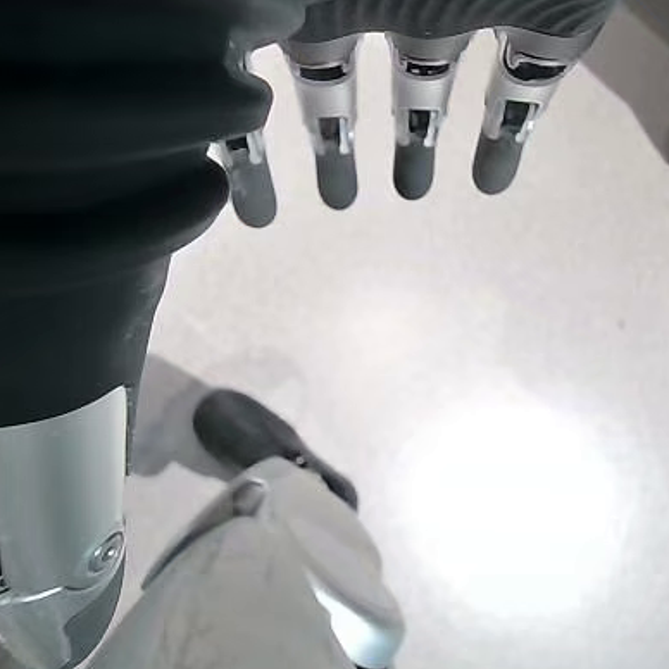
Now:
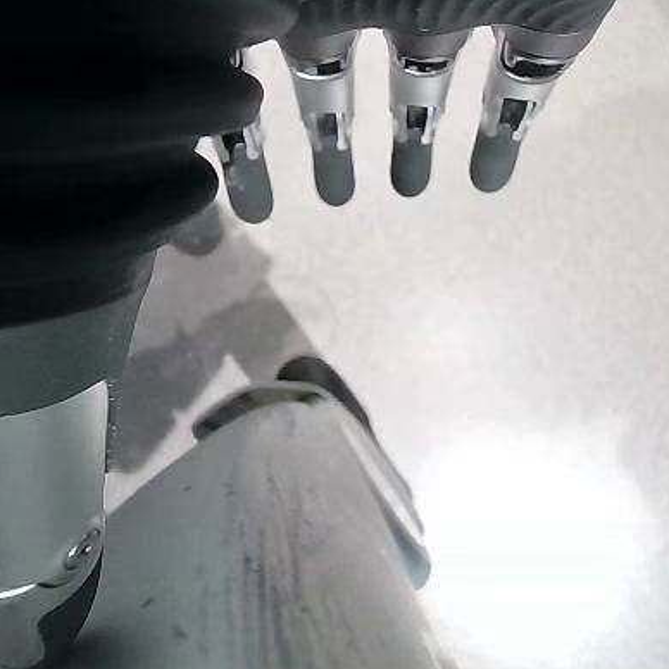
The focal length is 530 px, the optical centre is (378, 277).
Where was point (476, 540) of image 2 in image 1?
[426, 500]
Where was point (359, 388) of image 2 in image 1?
[275, 405]
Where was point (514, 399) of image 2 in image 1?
[416, 362]
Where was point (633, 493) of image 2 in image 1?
[542, 405]
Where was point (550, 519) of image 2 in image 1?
[482, 455]
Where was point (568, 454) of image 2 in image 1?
[477, 393]
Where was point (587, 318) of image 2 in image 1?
[454, 269]
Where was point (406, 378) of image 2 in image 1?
[314, 380]
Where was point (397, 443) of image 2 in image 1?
[326, 442]
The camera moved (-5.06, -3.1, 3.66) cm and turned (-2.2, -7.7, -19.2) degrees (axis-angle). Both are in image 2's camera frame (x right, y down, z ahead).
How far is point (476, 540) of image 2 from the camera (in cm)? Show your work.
In image 1: (426, 500)
Lens distortion: small
Without the rotation = (426, 500) rotated by (2.2, 7.7, 19.2) degrees = (423, 494)
Shift in x = 423 - 476 = -53 px
Pixels from centre = 423 - 378 = 45 px
Depth = (focal length · move right - pixels from centre · move ahead) / shift = (530 · (-5.06) - 45 · 3.66) / (-53) = (-2681.8 - 164.7) / (-53) = -2846.5 / (-53) = 53.7 cm
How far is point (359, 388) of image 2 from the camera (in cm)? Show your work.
In image 1: (275, 405)
Lens distortion: small
Without the rotation = (275, 405) rotated by (2.2, 7.7, 19.2) degrees = (315, 353)
Shift in x = 315 - 359 = -44 px
Pixels from centre = 315 - 378 = -63 px
Depth = (focal length · move right - pixels from centre · move ahead) / shift = (530 · (-5.06) - (-63) · 3.66) / (-44) = (-2681.8 - (-230.58)) / (-44) = -2451.22 / (-44) = 55.7 cm
